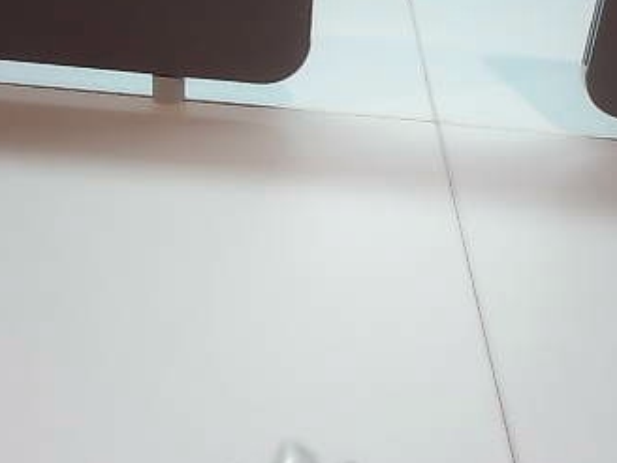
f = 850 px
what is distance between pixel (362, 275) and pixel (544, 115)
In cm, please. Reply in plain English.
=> Just about 29.7 cm.
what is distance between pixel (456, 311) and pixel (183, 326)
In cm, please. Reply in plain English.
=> Just about 13.3 cm.
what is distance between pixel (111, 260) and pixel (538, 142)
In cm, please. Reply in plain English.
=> Just about 33.3 cm.
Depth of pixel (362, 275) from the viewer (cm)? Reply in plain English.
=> It's 44.4 cm away.
